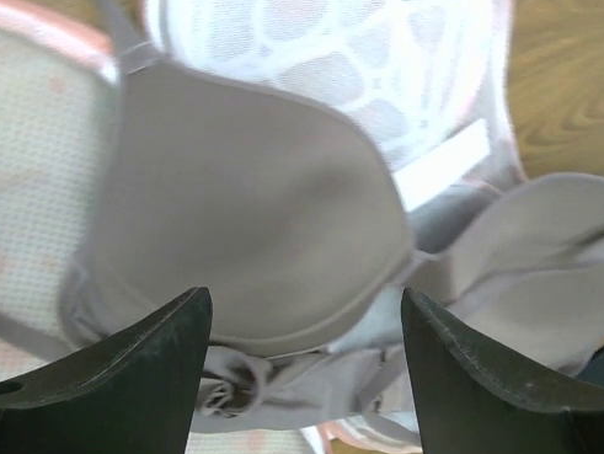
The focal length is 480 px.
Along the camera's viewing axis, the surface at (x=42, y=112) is 8 inches out.
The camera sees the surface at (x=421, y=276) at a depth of 9 inches.
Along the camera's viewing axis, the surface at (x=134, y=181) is 8 inches out.
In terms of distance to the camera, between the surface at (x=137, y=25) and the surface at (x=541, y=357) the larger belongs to the surface at (x=541, y=357).
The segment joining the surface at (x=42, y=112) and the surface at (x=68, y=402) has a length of 6 inches.
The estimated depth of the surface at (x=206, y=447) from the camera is 10 inches.
